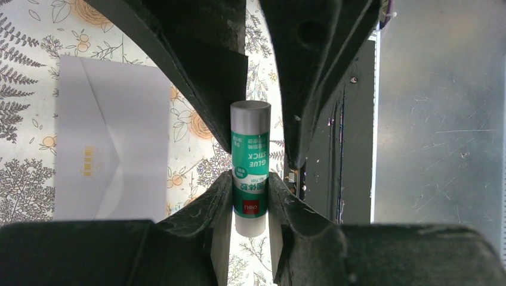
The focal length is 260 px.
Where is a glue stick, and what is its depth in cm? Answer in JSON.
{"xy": [250, 111], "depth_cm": 11.6}
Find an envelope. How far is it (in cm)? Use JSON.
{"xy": [113, 108], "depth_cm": 28.1}
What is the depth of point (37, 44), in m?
0.258
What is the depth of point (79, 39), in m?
0.270
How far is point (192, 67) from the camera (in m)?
0.098
